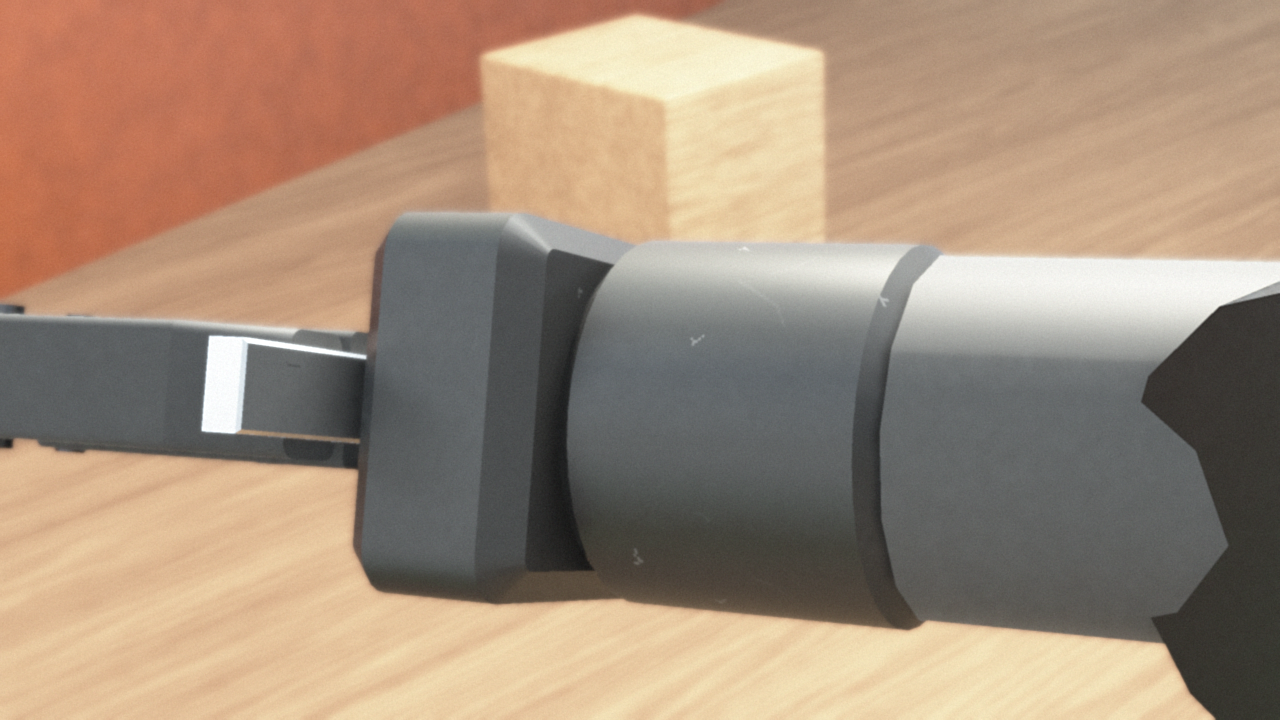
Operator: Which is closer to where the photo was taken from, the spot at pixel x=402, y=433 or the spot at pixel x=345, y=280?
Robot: the spot at pixel x=402, y=433
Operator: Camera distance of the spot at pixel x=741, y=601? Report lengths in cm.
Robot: 27.9 cm
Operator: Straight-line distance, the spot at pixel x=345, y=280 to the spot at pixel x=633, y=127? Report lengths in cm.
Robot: 67.9 cm
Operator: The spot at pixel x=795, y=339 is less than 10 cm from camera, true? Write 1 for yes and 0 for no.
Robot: 0
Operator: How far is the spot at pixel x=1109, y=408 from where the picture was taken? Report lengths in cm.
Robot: 24.7 cm
